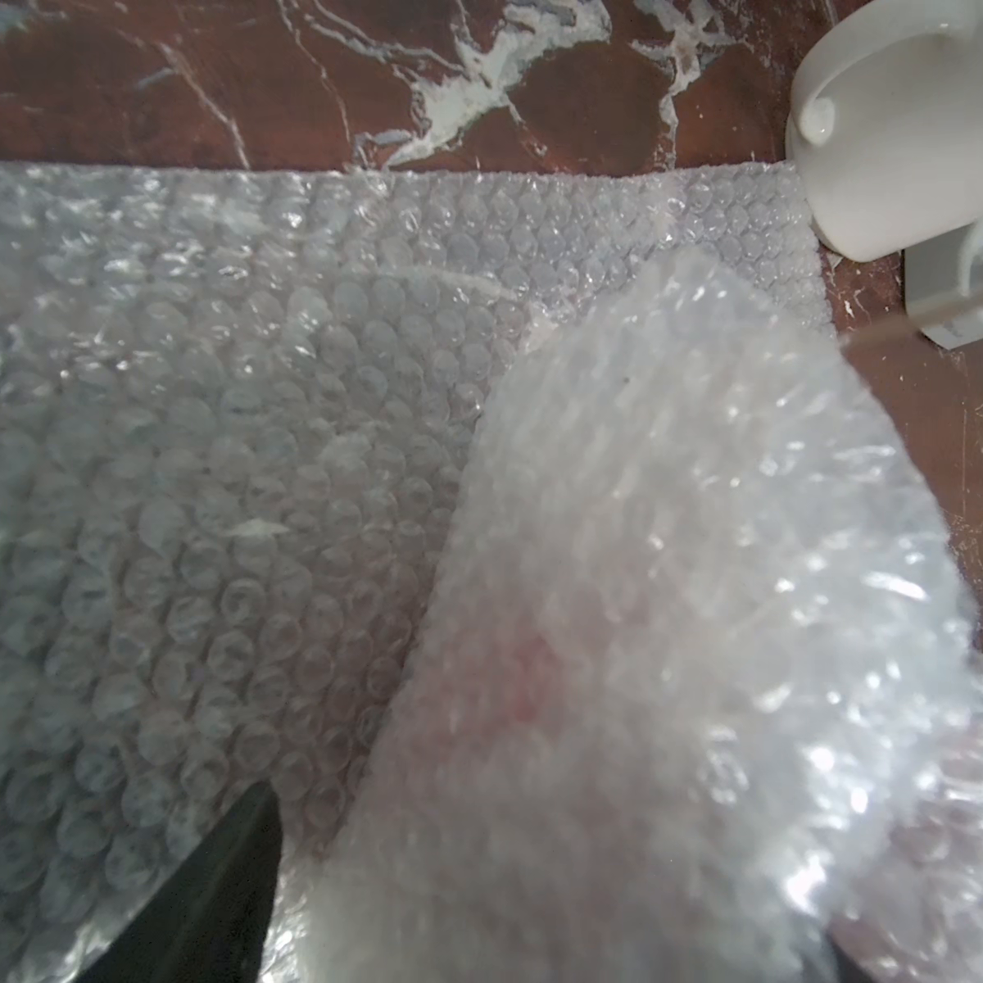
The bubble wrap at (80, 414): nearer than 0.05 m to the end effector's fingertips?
No.
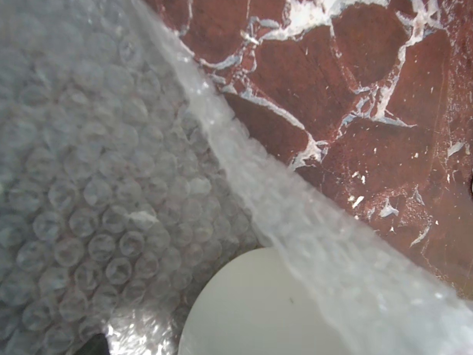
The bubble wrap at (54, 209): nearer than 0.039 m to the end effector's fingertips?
No.
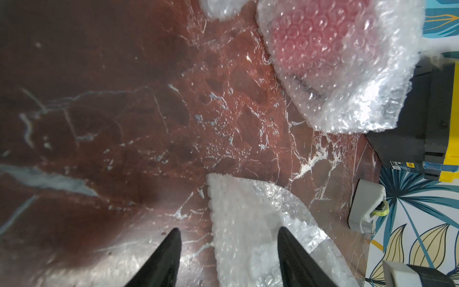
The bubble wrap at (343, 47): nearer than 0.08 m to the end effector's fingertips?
No.
